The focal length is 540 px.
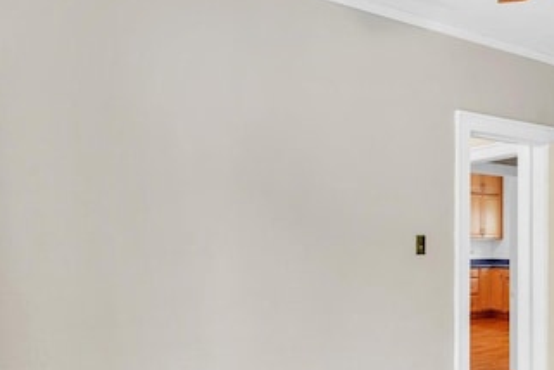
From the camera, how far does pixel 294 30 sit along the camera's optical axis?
2.91 m

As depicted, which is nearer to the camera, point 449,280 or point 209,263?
point 209,263

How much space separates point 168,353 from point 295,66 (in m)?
1.54

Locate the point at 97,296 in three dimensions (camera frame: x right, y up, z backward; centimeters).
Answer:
(-74, -48, -243)

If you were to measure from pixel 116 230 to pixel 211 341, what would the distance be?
653 millimetres

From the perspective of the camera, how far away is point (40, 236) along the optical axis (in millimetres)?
2391

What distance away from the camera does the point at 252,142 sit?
2.75m

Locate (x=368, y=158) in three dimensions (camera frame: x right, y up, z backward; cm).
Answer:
(52, 15, -300)

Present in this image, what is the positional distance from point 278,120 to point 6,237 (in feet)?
4.19

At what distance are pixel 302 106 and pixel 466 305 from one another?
155 centimetres

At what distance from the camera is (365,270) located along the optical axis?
2923mm

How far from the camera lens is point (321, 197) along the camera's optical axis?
2.86m

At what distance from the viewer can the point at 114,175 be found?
8.26 ft

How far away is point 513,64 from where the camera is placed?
3540 millimetres

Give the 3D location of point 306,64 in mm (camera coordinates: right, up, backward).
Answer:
(174, 620, -2909)

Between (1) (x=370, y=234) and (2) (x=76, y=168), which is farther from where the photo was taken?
(1) (x=370, y=234)

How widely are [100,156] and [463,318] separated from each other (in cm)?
220

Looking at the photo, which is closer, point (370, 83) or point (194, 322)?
point (194, 322)

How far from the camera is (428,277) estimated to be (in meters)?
3.08

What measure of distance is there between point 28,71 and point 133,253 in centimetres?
83

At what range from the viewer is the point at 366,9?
122 inches
